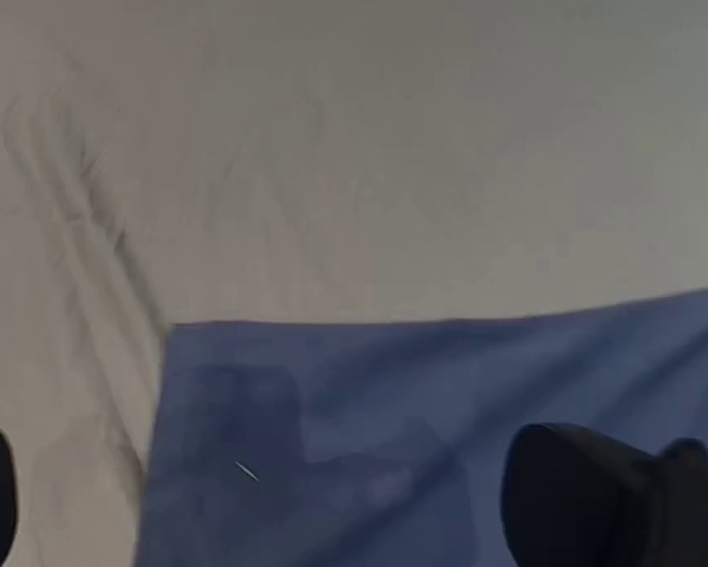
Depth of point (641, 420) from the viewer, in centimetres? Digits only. 18.2
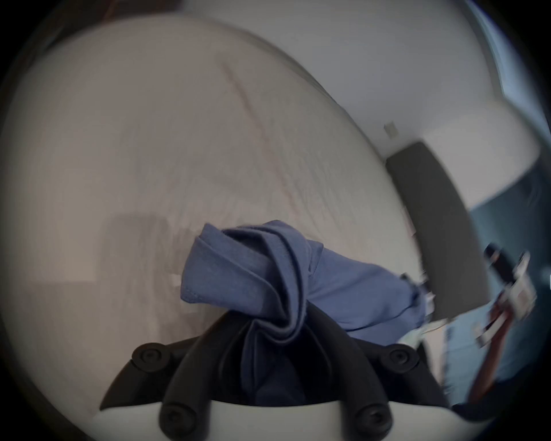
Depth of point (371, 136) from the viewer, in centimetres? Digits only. 119.6
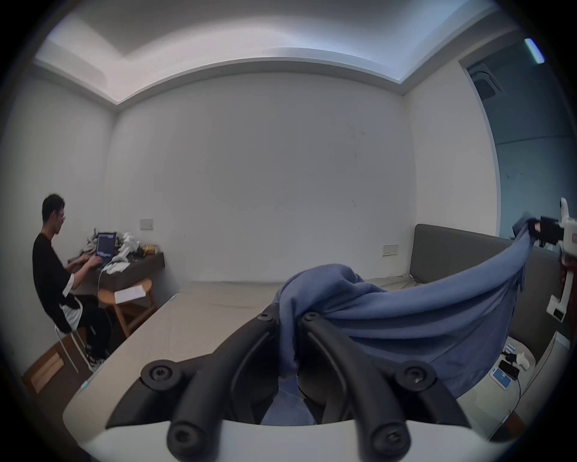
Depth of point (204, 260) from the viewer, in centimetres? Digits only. 127.7
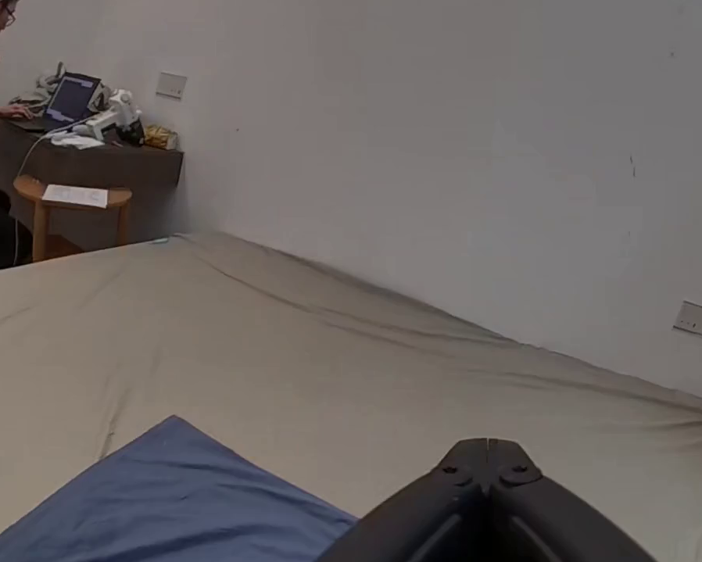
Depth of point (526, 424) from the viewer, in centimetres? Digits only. 87.0
